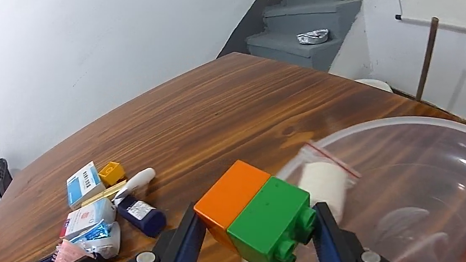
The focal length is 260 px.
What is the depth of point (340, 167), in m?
0.192
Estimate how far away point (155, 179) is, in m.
0.321
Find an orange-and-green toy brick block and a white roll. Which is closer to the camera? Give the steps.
Orange-and-green toy brick block: pixel (252, 211), depth: about 9.7 cm
White roll: pixel (323, 179), depth: about 18.1 cm
Compare the depths: 9.7 < 18.1
Answer: orange-and-green toy brick block
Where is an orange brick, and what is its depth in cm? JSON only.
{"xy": [242, 181], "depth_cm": 10.8}
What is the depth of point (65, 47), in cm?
141.8
